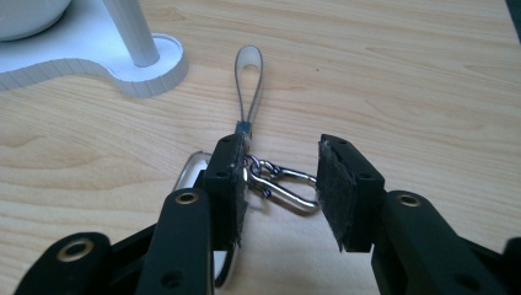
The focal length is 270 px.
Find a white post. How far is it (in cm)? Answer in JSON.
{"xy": [122, 12], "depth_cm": 17.0}
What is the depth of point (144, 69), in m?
0.199
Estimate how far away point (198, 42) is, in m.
0.237
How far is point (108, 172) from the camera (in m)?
0.165
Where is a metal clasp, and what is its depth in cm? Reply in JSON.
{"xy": [261, 181], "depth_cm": 15.1}
